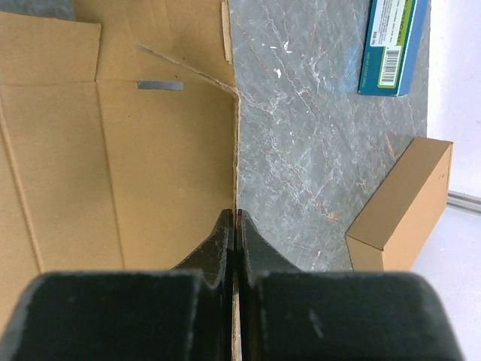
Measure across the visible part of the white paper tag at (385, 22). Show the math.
Real size ≈ 2.9 cm
Opposite edges: (374, 20), (400, 25)
Apparent size = √((400 − 374)² + (25 − 20)²) = 26 px
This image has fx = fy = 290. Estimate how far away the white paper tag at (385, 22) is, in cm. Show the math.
Depth = focal length × real size ÷ apparent size = 290 × 2.9 ÷ 26 = 32.3 cm
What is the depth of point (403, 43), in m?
0.325
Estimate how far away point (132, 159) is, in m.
0.202
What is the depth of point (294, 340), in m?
0.030
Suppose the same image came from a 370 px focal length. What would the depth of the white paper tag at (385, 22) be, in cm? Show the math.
Depth = focal length × real size ÷ apparent size = 370 × 2.9 ÷ 26 = 41.3 cm
